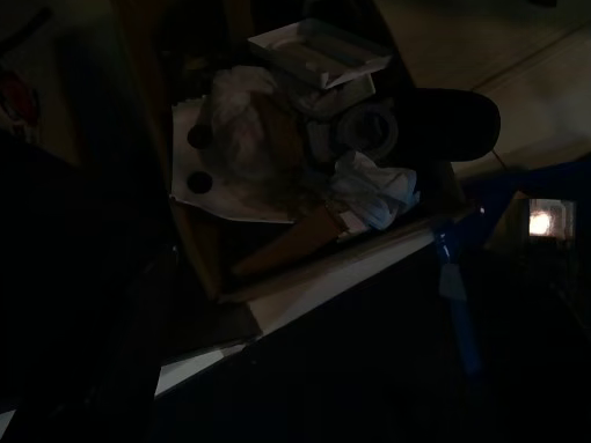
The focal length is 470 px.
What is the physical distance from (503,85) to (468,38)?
0.084 m

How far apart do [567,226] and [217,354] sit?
0.479m

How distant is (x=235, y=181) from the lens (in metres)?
0.509

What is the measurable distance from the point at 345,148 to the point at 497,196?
245 millimetres

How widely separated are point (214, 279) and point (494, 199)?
0.370 m

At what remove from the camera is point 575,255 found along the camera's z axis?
53.3 centimetres

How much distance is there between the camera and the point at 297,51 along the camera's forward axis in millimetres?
568

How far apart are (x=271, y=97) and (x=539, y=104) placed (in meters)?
0.375

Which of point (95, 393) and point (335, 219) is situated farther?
point (335, 219)

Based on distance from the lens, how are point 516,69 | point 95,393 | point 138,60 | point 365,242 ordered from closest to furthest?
point 95,393, point 365,242, point 138,60, point 516,69

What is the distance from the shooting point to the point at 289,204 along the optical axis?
0.496m

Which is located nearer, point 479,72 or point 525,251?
point 525,251

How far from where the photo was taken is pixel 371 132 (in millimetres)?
483

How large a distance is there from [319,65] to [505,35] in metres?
0.313

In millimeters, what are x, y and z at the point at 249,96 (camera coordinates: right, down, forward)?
(-52, -139, 521)

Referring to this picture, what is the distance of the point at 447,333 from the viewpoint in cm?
60.4

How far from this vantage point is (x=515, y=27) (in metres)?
0.658

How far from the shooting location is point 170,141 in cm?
52.6

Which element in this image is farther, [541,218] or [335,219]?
[541,218]

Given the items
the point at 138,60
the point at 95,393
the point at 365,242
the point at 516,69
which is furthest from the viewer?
the point at 516,69

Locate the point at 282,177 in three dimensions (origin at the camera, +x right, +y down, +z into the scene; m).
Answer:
(-0.015, -0.045, 0.486)

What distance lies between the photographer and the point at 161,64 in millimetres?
637

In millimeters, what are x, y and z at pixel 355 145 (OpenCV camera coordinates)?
(60, -78, 483)
